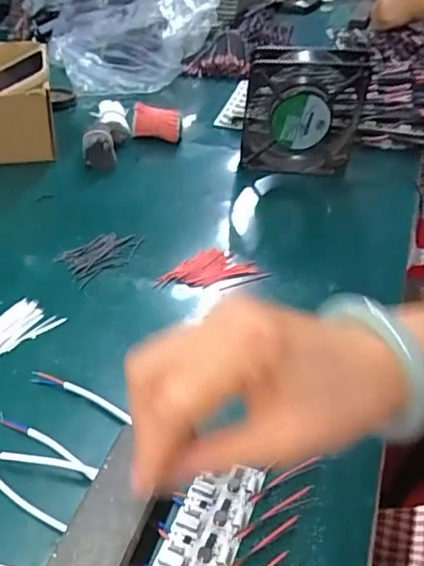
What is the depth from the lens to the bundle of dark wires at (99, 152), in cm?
64.4
